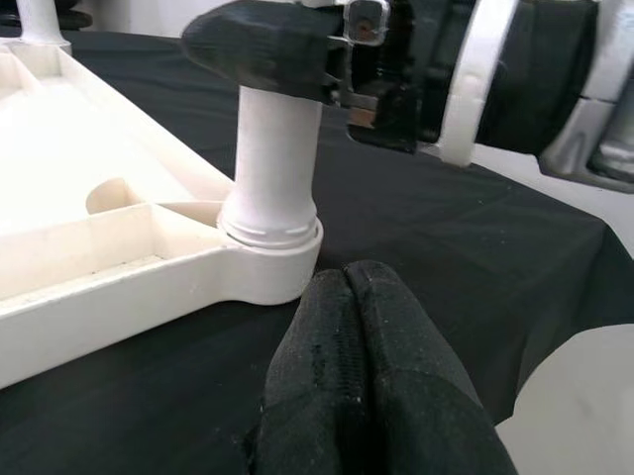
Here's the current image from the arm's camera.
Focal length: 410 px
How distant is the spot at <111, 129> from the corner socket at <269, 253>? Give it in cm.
about 25.9 cm

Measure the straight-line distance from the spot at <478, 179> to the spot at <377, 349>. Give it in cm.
about 42.5 cm

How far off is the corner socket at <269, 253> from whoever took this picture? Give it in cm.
about 19.7 cm

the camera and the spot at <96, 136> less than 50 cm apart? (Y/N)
Y

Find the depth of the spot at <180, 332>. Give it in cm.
about 19.5 cm

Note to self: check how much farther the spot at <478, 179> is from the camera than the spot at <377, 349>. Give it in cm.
about 38.2 cm

